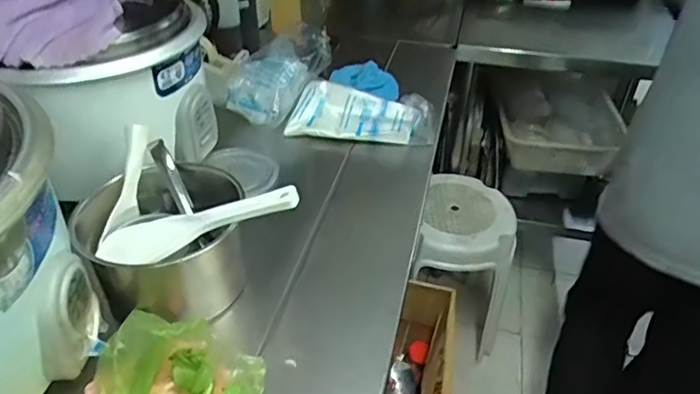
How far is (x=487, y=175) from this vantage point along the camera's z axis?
1763 mm

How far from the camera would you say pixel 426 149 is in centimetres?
100.7

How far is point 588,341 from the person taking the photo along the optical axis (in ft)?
4.280

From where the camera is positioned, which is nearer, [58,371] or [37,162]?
[37,162]

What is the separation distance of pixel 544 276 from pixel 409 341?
75.9 centimetres

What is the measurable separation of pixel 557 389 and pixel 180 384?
1076 millimetres

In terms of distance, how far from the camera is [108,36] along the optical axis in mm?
708

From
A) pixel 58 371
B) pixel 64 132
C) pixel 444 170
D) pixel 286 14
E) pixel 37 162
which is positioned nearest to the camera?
pixel 37 162

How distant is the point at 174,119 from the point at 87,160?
0.135 metres

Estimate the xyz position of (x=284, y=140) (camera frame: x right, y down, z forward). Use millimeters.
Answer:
(-122, -104, 1050)

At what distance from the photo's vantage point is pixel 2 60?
0.680 metres

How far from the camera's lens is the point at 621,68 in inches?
57.42

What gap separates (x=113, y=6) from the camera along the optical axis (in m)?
0.731

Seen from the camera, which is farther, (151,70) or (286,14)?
(286,14)

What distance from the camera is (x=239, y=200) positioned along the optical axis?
0.655m

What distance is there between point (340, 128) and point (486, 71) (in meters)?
0.779

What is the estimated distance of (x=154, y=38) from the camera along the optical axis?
826mm

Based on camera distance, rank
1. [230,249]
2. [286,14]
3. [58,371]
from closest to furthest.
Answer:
[58,371] → [230,249] → [286,14]

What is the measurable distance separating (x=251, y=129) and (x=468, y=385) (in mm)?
916

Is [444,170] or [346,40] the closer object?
[346,40]

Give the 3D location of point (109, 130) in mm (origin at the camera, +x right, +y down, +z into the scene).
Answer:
(-336, -93, 792)

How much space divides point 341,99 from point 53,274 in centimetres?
64.0

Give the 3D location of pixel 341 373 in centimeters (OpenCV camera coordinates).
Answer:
(-0.9, 19.4, 62.4)
